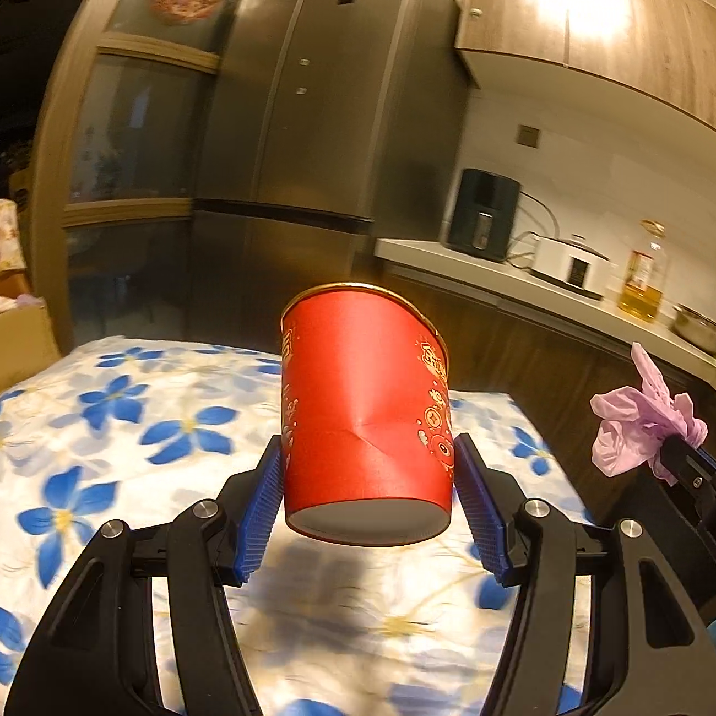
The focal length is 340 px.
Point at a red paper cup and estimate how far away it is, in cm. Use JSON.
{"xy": [365, 399], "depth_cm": 9.9}
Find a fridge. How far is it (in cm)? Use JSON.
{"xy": [337, 115], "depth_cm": 68.5}
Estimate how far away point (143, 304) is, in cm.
108.7
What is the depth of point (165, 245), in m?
1.067
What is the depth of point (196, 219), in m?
1.023
